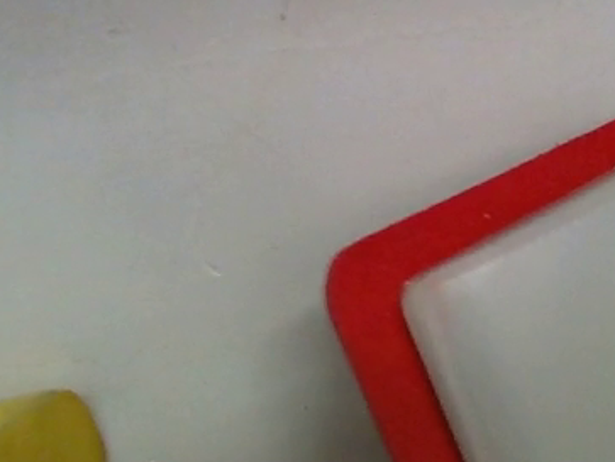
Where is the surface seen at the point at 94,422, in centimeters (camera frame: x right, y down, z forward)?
(-3.0, 2.7, 10.2)

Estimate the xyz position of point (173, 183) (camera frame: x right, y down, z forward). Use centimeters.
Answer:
(-1.9, -0.7, 10.0)

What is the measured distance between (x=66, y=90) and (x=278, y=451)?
61 mm

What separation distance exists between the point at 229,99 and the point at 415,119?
0.095 ft

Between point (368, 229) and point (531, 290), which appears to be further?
point (368, 229)

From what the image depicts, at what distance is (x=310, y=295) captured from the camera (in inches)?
4.09

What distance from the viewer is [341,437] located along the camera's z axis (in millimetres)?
107

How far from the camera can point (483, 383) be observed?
7.8 centimetres

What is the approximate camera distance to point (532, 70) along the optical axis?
0.346 feet

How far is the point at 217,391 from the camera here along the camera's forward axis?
0.103 metres

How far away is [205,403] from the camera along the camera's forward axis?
103 mm

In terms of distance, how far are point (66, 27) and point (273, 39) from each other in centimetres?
2.9

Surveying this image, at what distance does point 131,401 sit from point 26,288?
0.022m

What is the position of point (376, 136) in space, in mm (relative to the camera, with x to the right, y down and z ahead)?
(11, -15, 103)

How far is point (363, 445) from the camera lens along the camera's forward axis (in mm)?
107

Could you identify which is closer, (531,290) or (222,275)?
(531,290)

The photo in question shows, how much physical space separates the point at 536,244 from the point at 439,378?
0.020 m

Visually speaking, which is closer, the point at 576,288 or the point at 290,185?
the point at 576,288

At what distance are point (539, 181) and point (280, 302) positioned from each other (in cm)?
4.3

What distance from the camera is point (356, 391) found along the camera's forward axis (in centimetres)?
10.6

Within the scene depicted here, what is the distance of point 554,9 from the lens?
10.5 cm
